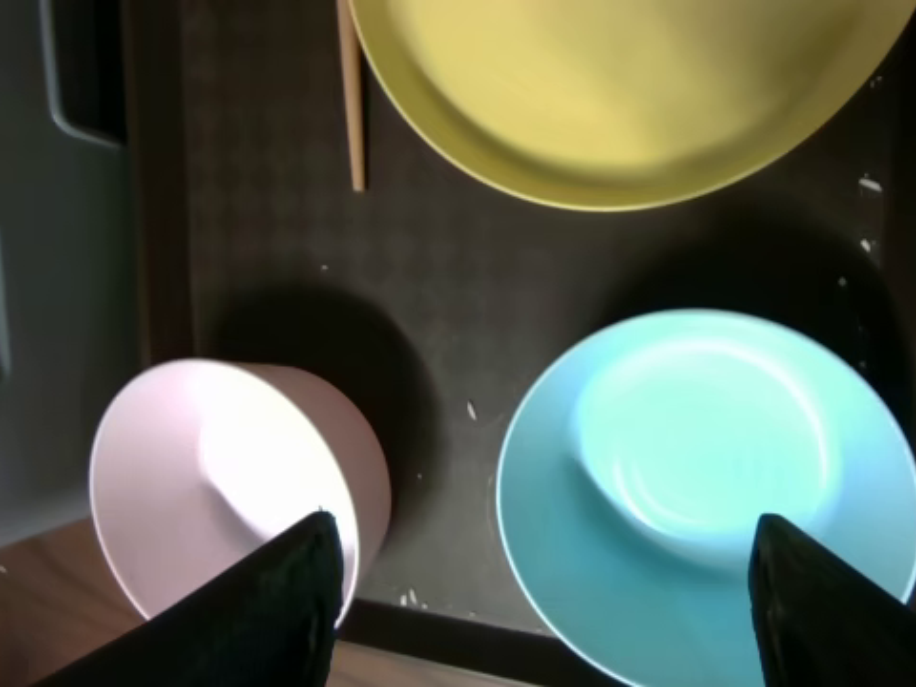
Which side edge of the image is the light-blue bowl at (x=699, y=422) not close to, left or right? left
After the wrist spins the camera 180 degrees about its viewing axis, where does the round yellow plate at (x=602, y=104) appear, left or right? left
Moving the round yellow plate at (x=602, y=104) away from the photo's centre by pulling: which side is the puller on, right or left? right
